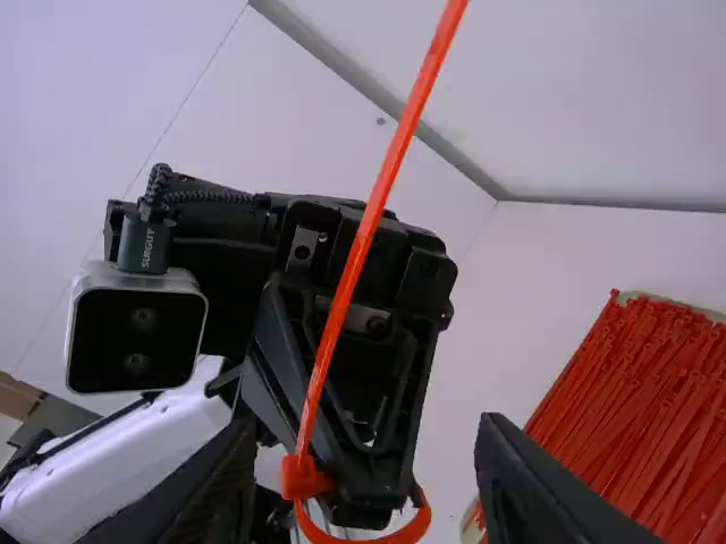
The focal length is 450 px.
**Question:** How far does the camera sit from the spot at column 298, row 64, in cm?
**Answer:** 79.1

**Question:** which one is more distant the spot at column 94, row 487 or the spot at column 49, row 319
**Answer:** spot at column 49, row 319

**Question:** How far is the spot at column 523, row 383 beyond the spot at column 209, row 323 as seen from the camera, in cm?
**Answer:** 43.3

